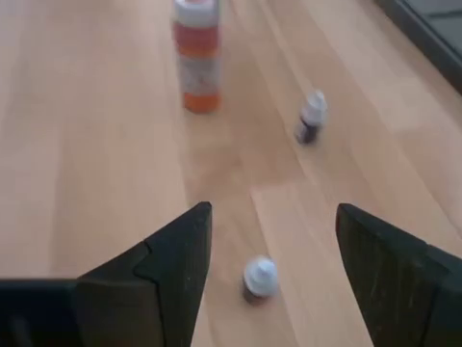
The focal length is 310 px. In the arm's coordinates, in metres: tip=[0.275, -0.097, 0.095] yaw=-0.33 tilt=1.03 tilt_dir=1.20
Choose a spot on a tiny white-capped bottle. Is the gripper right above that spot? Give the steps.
Tiny white-capped bottle: pixel (314, 114)
Going straight down, the gripper lands at: (258, 291)
Offset right in the image: about 0.047 m
Offset up in the image: about 0.132 m
Image right, in the arm's axes = (cos(yaw), sin(yaw)) = (cos(-0.33), sin(-0.33)) = (0.946, -0.324)
Image up, in the arm's axes = (-sin(yaw), cos(yaw)) = (0.324, 0.946)
Move = offset right * image right + offset up * image up = 0.047 * (0.946, -0.324) + 0.132 * (0.324, 0.946) = (0.087, 0.110) m
Target = tip + move = (0.275, -0.097) + (0.087, 0.110) = (0.362, 0.013) m
Distance to move = sqrt(0.087^2 + 0.110^2) = 0.140 m
Lined up (within 0.02 m)? 0.140 >= 0.02, so no
